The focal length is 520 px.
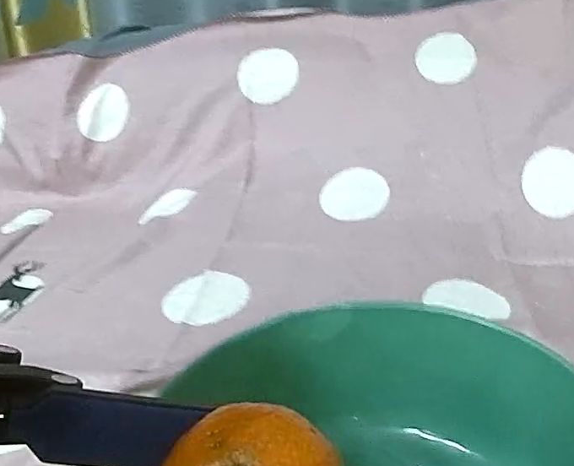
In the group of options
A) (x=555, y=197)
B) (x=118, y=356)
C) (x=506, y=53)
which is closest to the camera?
(x=118, y=356)

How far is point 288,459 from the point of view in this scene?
0.299 feet

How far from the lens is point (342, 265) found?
0.429 metres

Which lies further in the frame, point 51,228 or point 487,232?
point 51,228

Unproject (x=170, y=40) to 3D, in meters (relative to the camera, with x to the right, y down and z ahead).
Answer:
(-0.135, -0.240, 0.594)

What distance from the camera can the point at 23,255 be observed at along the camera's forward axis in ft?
1.654

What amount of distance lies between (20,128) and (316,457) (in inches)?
25.64

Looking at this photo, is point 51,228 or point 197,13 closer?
point 51,228

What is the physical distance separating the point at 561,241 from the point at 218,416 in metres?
0.424

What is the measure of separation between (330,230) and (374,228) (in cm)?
4.0

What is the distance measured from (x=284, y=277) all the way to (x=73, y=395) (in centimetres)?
31.9

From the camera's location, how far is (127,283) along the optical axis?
43.0 cm

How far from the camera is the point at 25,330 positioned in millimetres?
381

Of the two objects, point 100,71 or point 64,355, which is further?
point 100,71

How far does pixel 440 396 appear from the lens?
9.65 inches

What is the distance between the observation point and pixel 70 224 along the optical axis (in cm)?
55.9

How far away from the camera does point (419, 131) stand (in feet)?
1.713

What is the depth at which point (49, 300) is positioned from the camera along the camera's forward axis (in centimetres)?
41.8

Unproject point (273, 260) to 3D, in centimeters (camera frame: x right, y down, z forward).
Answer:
(-1.1, 2.3, 44.3)

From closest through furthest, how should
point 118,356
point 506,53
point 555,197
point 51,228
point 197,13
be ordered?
point 118,356 → point 555,197 → point 506,53 → point 51,228 → point 197,13

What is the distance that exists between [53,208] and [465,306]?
0.493 meters

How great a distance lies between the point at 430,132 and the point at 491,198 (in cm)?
9.4

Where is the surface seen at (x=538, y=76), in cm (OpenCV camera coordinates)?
(25.9, -17.7, 48.3)
